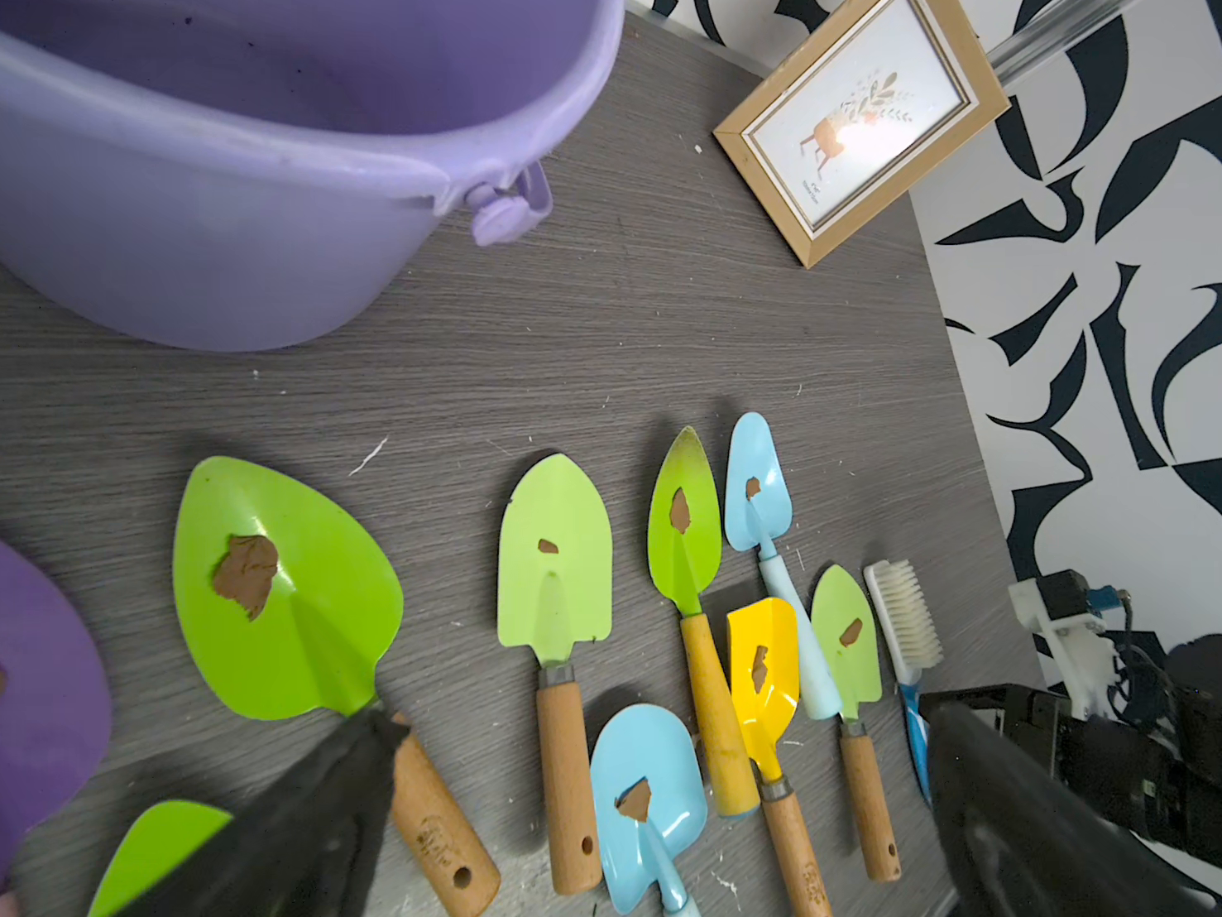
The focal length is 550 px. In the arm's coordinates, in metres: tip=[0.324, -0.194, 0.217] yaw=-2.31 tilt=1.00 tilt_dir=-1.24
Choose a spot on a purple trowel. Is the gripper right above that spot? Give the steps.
Purple trowel: pixel (3, 767)
Going straight down, the gripper lands at: (381, 691)
Error right in the image ≈ -0.107 m
Error up in the image ≈ -0.016 m
Image right, in the arm's axes = (cos(yaw), sin(yaw)) = (cos(-2.31), sin(-2.31)) = (-0.674, -0.739)
Image up, in the arm's axes = (-sin(yaw), cos(yaw)) = (0.739, -0.674)
Move = error right · image right + error up · image up = -0.107 · (-0.674, -0.739) + (-0.016) · (0.739, -0.674) = (0.060, 0.090) m
Target = tip + move = (0.324, -0.194) + (0.060, 0.090) = (0.384, -0.104) m
Length of the move = √(0.060² + 0.090²) = 0.108 m
Lined up (within 0.02 m)? 0.108 ≥ 0.02, so no
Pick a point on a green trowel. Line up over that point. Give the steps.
Green trowel: pixel (682, 529)
Going straight down, the gripper lands at: (381, 691)
Error right in the image ≈ 0.167 m
Error up in the image ≈ 0.084 m
Image right, in the arm's axes = (cos(yaw), sin(yaw)) = (cos(-2.31), sin(-2.31)) = (-0.674, -0.739)
Image up, in the arm's axes = (-sin(yaw), cos(yaw)) = (0.739, -0.674)
Move = error right · image right + error up · image up = 0.167 · (-0.674, -0.739) + 0.084 · (0.739, -0.674) = (-0.050, -0.180) m
Target = tip + move = (0.324, -0.194) + (-0.050, -0.180) = (0.274, -0.374) m
Length of the move = √((-0.050)² + (-0.180)²) = 0.187 m
Lined up to begin with (within 0.02 m)? 0.187 ≥ 0.02, so no
